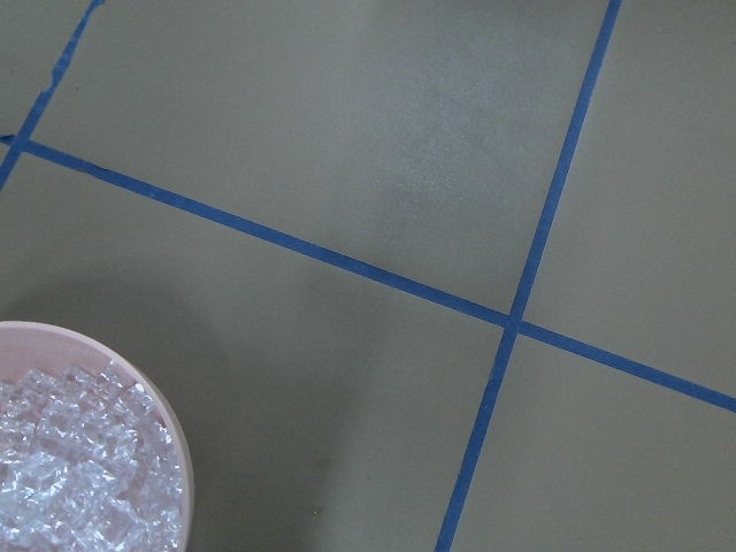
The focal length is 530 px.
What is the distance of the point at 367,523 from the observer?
0.365m

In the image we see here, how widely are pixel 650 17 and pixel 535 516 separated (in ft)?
1.363

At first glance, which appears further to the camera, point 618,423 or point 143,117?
point 143,117

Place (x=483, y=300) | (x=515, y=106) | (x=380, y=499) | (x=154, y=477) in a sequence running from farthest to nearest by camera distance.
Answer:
(x=515, y=106), (x=483, y=300), (x=380, y=499), (x=154, y=477)

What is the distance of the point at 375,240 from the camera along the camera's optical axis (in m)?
0.404

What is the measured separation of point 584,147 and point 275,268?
10.34 inches

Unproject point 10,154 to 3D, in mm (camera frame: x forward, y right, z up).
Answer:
(407, -275, 92)

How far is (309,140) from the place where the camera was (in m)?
0.418

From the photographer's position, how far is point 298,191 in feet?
1.342

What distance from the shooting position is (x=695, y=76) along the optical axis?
1.451 feet

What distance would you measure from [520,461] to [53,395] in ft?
1.038

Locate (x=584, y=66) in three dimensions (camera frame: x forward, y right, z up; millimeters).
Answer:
(440, 178, 173)

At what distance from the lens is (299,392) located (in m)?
0.380

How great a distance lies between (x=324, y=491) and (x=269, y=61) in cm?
33.2

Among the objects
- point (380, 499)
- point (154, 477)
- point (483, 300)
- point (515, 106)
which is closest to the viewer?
point (154, 477)

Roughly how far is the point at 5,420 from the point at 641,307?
44.6cm

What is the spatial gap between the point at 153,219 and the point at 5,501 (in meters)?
0.205

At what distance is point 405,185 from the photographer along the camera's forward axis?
414 mm

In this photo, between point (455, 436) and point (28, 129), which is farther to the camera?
point (28, 129)

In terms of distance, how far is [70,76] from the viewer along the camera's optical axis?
42.1 centimetres

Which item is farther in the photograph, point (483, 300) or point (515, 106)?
point (515, 106)

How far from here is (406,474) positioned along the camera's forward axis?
0.372 m

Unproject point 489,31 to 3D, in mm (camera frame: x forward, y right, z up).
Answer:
(443, 100, 202)
